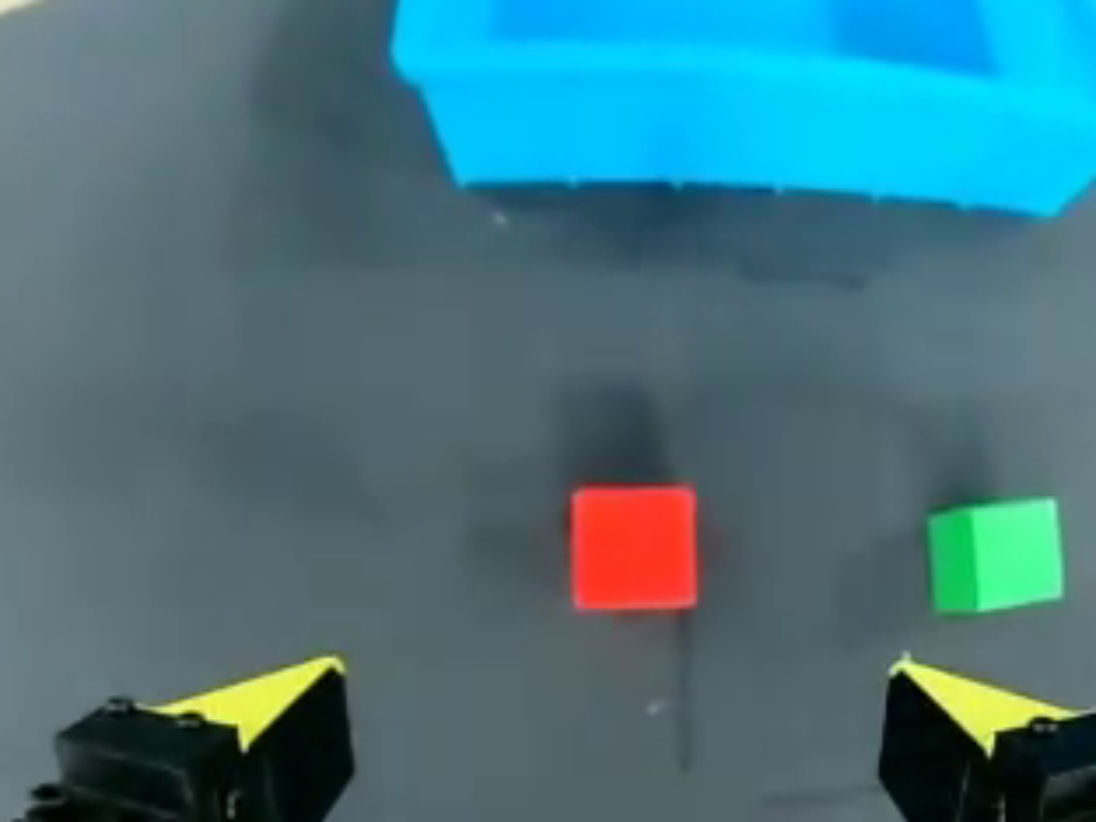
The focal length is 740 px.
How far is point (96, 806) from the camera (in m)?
0.056
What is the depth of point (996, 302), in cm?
23.1
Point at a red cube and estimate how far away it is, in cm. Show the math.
Location: (628, 540)
Edges: (572, 549), (695, 549)
Size in the image = 695 - 572 = 123 px
Actual size: about 3.1 cm
Depth = focal length * actual size / size in the image = 740 * 3.1 / 123 = 18.7 cm
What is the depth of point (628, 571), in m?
0.180
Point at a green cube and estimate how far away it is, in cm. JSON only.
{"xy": [992, 557], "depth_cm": 18.3}
